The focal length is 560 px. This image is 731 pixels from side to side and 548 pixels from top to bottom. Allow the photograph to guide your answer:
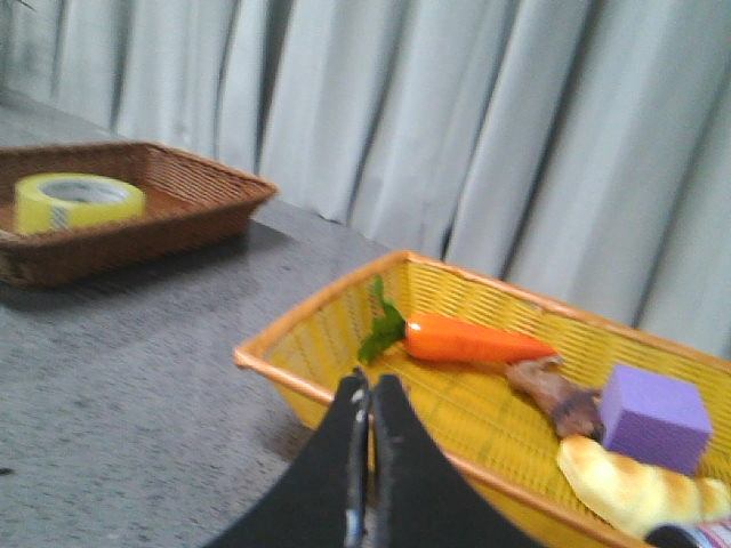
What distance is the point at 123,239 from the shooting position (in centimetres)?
50.5

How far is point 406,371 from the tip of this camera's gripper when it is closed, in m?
0.36

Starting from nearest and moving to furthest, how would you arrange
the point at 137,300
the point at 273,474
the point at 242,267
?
the point at 273,474 → the point at 137,300 → the point at 242,267

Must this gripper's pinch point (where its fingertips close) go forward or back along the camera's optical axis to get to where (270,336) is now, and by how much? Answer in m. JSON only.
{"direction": "forward", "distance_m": 0.257}

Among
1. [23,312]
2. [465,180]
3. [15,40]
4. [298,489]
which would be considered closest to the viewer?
[298,489]

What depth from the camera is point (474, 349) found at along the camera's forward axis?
0.48 m

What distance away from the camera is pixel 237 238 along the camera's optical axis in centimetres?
68.7

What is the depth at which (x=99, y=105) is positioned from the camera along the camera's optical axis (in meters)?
1.06

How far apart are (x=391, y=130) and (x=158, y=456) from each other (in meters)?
0.54

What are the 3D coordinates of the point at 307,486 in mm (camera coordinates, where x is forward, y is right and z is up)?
(74, -8, -30)

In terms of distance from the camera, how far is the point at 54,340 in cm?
42.3

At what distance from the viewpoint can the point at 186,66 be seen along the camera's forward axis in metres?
0.91

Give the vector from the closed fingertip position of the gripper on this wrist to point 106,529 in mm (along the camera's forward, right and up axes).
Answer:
(171, -135, -105)

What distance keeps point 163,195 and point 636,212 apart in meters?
0.57

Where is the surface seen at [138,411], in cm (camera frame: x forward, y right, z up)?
(37.3, -15.3, -9.9)

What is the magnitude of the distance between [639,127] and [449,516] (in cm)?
61.0

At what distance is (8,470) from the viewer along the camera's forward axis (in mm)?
308

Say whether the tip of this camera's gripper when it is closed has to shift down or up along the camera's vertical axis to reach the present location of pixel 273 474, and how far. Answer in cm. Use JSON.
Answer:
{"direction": "down", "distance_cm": 9.9}

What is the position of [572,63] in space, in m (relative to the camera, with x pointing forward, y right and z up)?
(0.642, 0.231, 0.226)

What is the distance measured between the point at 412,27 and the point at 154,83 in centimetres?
48.9

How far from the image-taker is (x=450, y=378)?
0.48m

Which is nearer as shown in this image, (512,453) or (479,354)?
(512,453)

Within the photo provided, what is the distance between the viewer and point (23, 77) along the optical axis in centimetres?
116.0

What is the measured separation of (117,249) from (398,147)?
0.37 metres

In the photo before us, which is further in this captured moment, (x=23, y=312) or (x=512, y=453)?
(x=23, y=312)

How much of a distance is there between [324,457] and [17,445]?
0.32 meters
